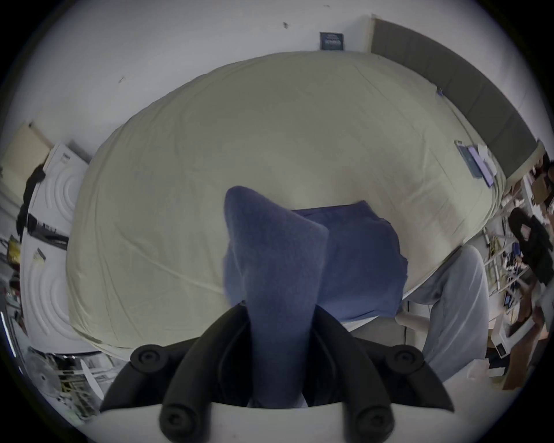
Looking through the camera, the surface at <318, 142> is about 0.289 metres away.
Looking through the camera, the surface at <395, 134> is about 0.280 metres away.
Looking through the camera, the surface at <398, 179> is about 0.248 metres away.
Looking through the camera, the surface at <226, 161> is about 0.301 metres away.
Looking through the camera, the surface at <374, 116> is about 0.301 metres away.
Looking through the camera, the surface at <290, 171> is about 0.276 metres away.
